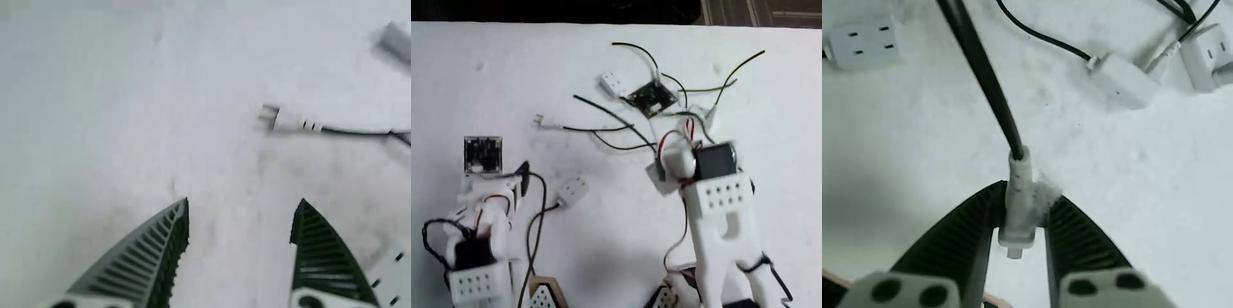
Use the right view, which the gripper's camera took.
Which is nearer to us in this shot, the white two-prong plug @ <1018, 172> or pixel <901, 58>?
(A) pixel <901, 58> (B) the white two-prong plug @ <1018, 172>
(B)
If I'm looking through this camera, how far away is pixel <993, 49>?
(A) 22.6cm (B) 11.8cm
(A)
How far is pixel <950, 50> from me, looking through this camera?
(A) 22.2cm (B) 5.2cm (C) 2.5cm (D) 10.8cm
(A)
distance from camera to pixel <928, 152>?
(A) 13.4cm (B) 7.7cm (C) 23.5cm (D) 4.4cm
(C)
